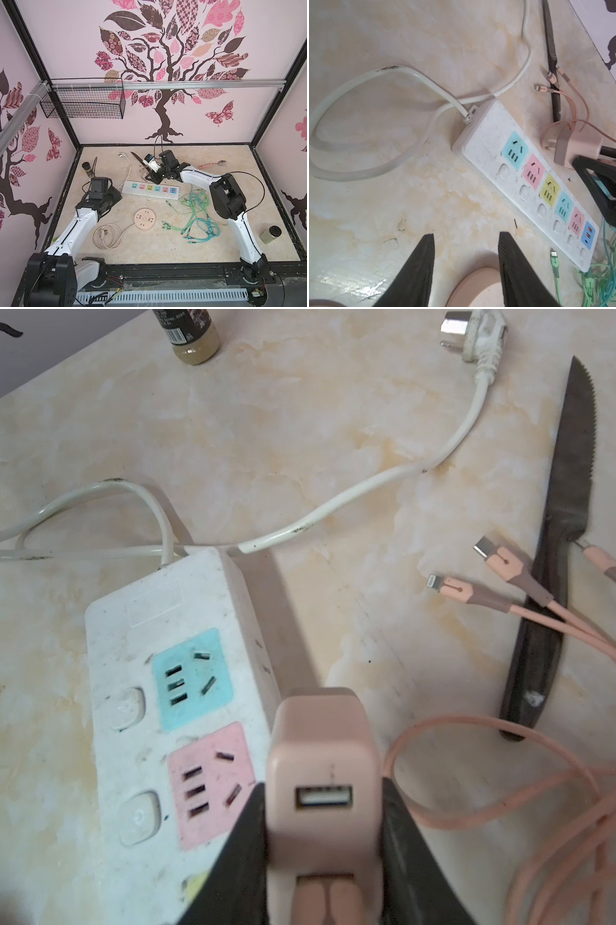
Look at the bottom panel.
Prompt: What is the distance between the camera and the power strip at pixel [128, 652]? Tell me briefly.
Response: Somewhere near 16.8 centimetres.

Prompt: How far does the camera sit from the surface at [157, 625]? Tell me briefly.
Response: Estimated at 16.9 centimetres.

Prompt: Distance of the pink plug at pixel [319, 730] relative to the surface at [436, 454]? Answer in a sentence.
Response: I get 17.9 centimetres.

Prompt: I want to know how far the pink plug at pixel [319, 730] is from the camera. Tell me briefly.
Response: Roughly 8.2 centimetres from the viewpoint.

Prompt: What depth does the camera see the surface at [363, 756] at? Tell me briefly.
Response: About 7.5 centimetres from the camera.

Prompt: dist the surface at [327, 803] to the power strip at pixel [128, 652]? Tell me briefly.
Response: roughly 12.9 centimetres

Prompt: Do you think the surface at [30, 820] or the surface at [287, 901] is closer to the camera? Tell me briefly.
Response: the surface at [287, 901]

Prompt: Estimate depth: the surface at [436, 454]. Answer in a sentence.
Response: I'd say 19.8 centimetres.

